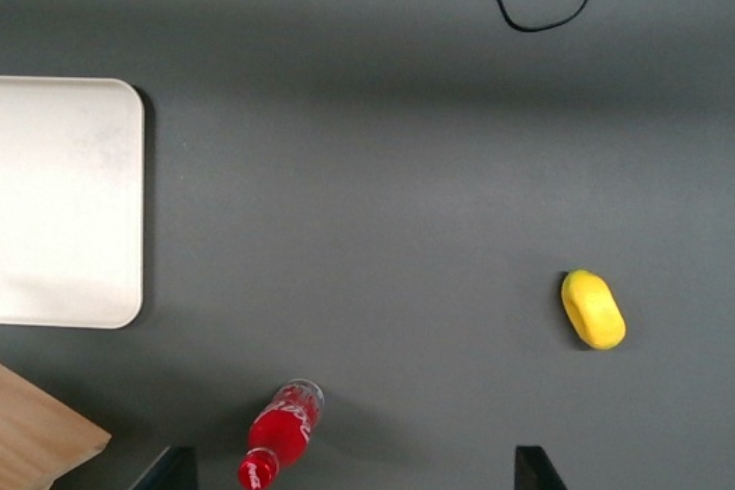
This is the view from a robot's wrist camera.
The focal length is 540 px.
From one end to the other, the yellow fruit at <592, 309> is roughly 8.8 cm.
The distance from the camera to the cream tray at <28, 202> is 59.6 cm.
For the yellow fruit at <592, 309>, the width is 5.0 cm.
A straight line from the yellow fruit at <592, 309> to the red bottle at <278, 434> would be 32.3 cm long.
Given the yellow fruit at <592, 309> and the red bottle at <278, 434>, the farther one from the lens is the yellow fruit.
